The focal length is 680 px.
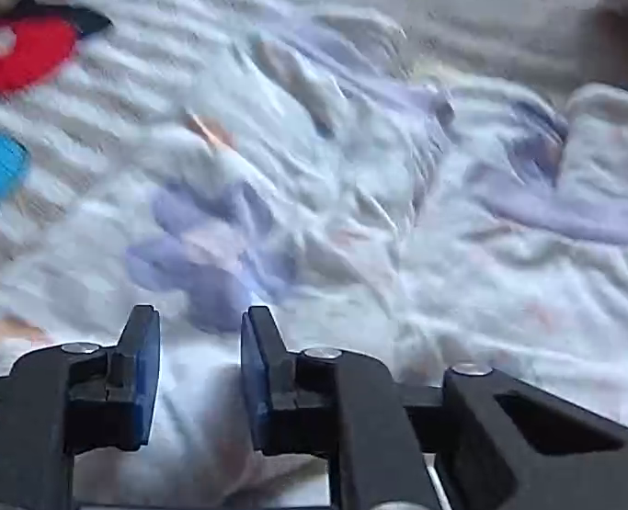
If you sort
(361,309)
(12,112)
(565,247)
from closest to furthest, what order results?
(361,309)
(565,247)
(12,112)

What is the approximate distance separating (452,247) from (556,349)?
0.050 meters

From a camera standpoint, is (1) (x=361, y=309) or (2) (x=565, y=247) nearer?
(1) (x=361, y=309)

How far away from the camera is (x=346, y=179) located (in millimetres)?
223

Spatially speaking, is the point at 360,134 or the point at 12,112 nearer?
the point at 360,134

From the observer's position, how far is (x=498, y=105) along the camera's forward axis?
11.06 inches

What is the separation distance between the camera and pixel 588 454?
71 millimetres

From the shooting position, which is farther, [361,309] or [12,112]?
[12,112]

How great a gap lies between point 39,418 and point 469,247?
168mm

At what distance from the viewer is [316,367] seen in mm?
96

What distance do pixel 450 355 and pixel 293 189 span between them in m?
0.072

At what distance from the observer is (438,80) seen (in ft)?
1.064

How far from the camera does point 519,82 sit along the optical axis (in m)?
0.327

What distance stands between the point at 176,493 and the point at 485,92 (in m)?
0.220

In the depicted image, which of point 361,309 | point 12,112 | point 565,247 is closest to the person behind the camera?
point 361,309

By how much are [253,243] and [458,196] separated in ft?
0.304

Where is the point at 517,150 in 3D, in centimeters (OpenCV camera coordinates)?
(8.2, -4.0, 26.5)

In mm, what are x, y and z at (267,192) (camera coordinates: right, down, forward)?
(-14, -19, 205)

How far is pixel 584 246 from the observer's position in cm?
21.6

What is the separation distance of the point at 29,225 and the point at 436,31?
235 mm

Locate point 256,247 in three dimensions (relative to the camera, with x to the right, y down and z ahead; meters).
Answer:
(-0.015, -0.002, 0.177)

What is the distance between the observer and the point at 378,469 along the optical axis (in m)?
0.071

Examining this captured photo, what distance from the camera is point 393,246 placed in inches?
8.19
